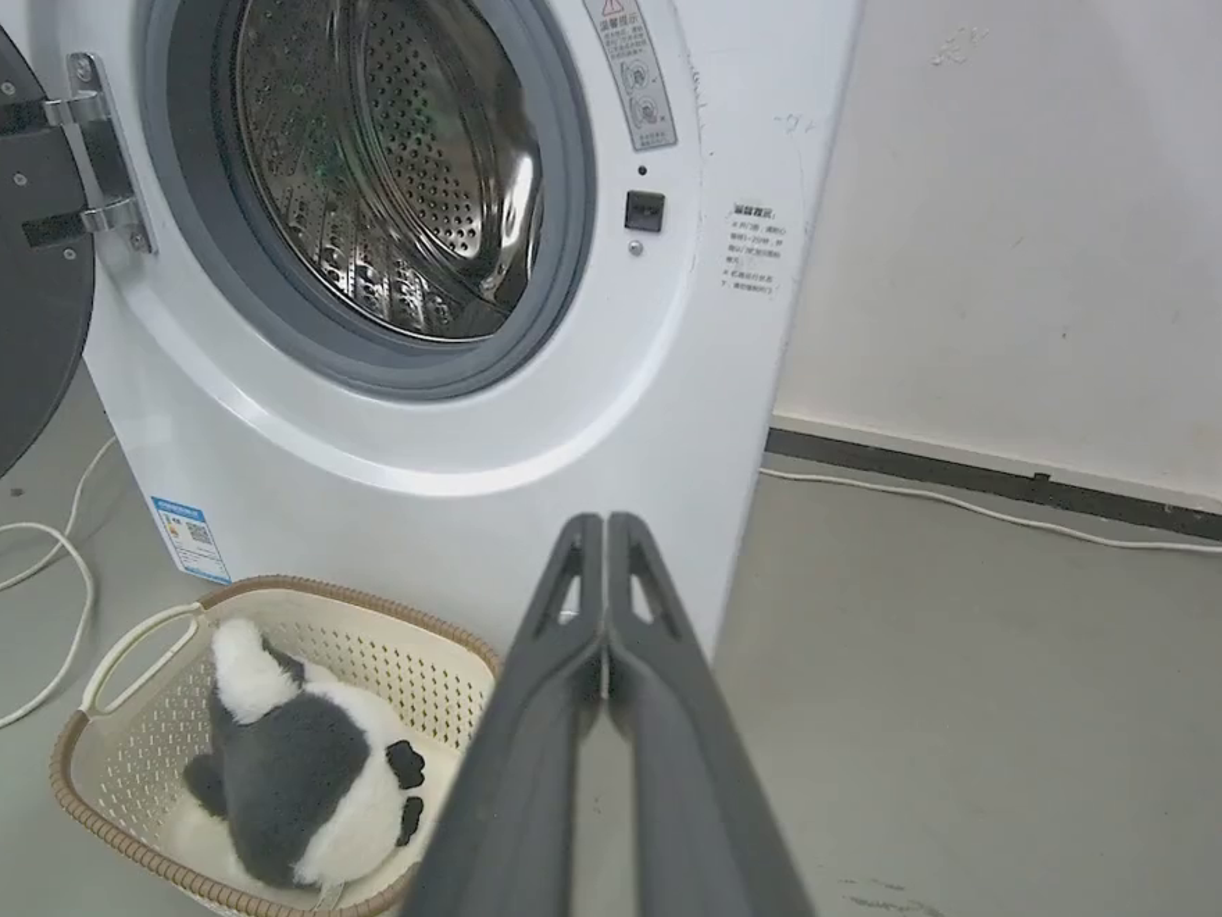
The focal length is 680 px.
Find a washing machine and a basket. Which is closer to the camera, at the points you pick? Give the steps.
Washing machine: pixel (127, 171), depth ~ 50.0 cm
Basket: pixel (392, 650), depth ~ 60.4 cm
Comparison: 50.0 < 60.4
Closer to the camera: washing machine
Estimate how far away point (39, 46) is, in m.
0.452
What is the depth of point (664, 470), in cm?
47.8
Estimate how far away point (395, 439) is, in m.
0.568
